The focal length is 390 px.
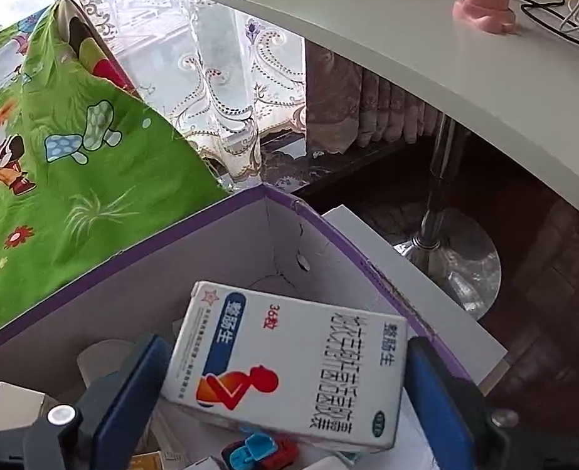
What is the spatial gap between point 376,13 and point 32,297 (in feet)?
1.23

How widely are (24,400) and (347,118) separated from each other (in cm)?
98.2

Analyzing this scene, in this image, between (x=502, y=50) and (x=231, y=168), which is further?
(x=231, y=168)

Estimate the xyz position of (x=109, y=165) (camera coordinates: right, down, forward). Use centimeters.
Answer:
(-16.8, -6.5, 33.0)

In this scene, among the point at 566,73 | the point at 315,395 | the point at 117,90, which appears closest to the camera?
the point at 315,395

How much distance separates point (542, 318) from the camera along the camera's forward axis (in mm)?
844

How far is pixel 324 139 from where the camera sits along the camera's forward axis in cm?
104.9

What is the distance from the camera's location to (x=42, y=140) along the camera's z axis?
1.110ft

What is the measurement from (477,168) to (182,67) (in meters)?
1.00

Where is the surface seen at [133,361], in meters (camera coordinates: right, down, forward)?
(-0.041, 0.034, 0.093)

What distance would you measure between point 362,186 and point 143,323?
910mm

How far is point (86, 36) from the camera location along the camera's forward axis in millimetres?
350

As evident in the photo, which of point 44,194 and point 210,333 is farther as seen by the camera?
point 44,194

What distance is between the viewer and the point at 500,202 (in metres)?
1.12

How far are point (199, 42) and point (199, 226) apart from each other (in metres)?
0.60

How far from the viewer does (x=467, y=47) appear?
0.25 metres

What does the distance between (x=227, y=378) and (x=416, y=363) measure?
52 mm

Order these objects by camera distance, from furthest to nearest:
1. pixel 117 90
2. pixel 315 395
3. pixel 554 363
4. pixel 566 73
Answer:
pixel 554 363 → pixel 117 90 → pixel 566 73 → pixel 315 395

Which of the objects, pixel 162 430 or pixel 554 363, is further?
pixel 554 363

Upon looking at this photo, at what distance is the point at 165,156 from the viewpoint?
12.37 inches

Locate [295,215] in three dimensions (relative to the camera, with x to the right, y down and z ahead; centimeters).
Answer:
(0.5, -1.4, 28.5)

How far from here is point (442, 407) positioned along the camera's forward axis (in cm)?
8.1

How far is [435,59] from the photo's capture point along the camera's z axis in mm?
233
